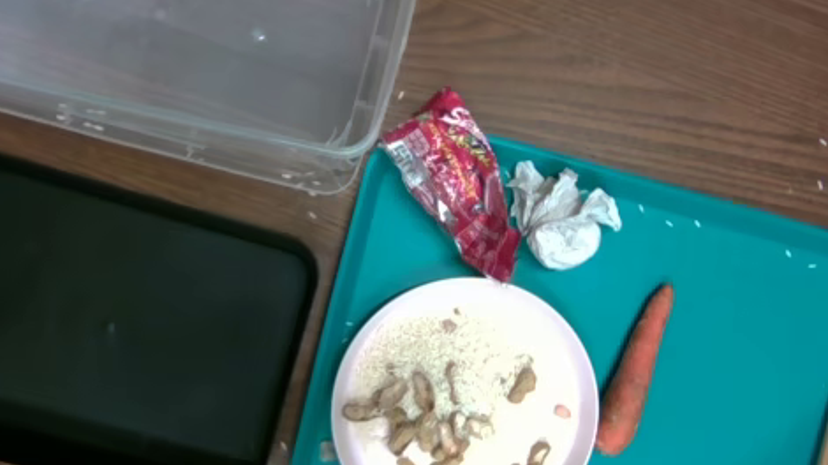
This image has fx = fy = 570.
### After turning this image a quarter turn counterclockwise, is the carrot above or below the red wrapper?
Above

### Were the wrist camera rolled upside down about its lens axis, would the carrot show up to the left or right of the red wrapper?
Left

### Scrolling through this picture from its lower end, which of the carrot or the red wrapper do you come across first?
The carrot

